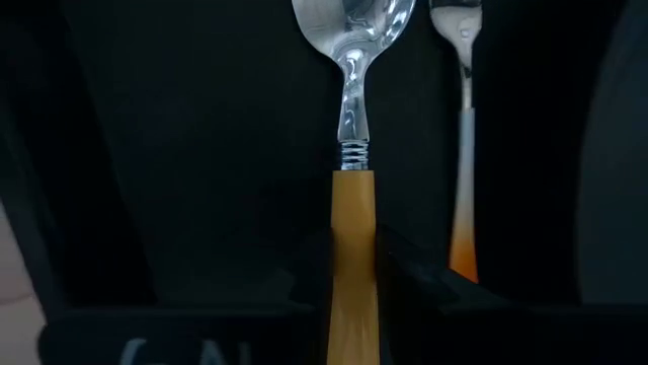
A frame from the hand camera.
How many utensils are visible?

Two utensils.

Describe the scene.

A spoon with a yellowish-tan handle and a fork with a white-to-orange handle lie against a dark surface. The spoon is near the middle, with the fork to its right. Black shapes, probably parts of the gripper, cross the bottom of the view, with some partly visible pale lettering at the lower left.

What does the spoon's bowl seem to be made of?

It seems to be made of shiny metal.

From where this photo was taken, how far away is the fork at pixel (x=465, y=132)? Answer in millimetres.

~125 mm

